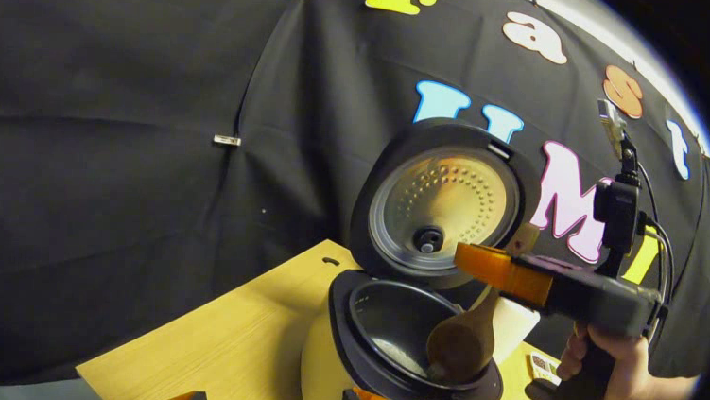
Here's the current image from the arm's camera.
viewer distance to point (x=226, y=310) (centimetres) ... 41.7
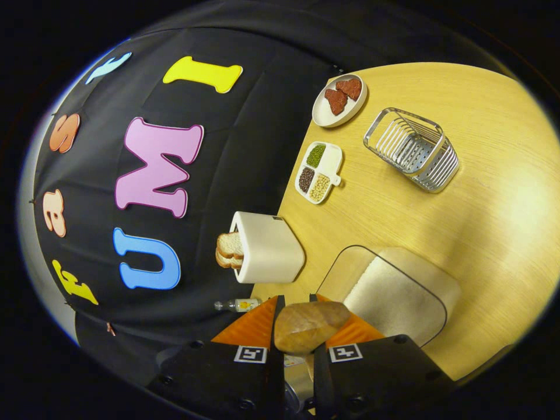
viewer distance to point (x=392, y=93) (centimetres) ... 27.1
